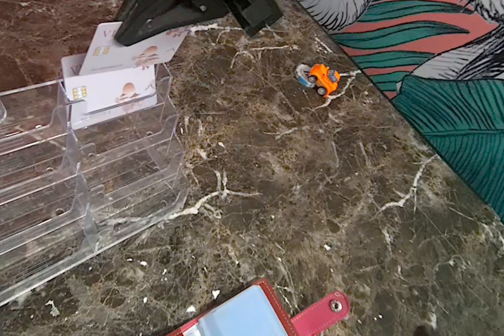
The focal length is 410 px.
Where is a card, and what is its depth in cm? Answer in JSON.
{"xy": [114, 94], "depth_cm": 35.0}
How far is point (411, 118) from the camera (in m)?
0.752
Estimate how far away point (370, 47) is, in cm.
78.1
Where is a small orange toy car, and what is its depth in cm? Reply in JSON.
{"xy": [317, 76], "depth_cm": 60.9}
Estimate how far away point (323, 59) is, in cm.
68.9
